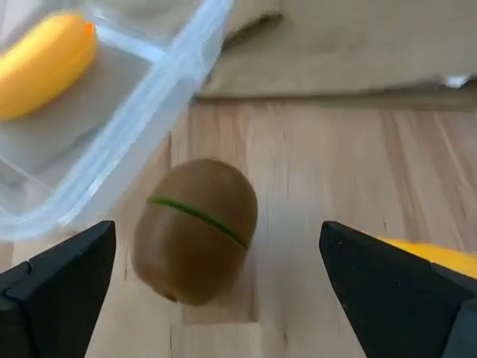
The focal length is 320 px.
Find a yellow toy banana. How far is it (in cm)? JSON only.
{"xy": [25, 62], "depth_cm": 18.6}
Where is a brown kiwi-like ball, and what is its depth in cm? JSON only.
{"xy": [196, 229], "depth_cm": 13.0}
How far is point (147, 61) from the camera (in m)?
0.213
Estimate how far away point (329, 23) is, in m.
0.211
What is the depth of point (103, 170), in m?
0.120
